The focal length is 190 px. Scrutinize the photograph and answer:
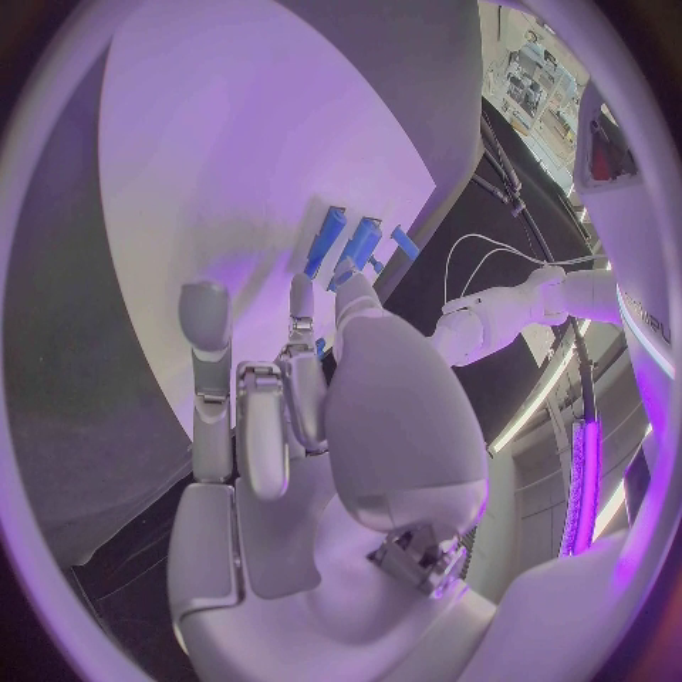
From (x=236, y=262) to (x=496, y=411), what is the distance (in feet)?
4.423

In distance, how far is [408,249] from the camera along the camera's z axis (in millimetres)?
231

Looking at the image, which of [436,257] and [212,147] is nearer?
[212,147]

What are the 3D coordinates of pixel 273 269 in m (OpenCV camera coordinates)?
(-0.042, -0.040, 0.128)

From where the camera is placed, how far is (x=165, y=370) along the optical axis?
10.0cm

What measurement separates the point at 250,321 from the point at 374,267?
6.50 inches

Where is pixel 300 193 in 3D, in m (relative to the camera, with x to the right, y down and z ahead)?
(-0.019, -0.068, 0.098)

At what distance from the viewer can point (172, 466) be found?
0.215 metres

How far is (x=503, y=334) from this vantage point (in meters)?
0.300

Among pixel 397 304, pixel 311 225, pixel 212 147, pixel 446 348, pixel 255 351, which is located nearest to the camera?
pixel 212 147

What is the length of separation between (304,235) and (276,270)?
2.9 cm

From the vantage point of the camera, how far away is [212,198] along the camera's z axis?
63 millimetres

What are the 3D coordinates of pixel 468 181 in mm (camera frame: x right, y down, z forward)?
(459, -439, 475)

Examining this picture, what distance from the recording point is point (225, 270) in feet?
0.313

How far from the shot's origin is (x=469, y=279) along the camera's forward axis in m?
0.630

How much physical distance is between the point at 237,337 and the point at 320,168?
0.389ft

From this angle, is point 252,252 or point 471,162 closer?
point 252,252

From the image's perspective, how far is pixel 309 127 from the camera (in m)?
0.069

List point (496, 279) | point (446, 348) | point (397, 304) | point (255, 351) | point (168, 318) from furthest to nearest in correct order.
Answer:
point (397, 304), point (496, 279), point (446, 348), point (255, 351), point (168, 318)

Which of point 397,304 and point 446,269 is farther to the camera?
point 397,304

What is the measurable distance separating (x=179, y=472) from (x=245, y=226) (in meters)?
0.370

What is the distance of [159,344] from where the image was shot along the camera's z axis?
85mm
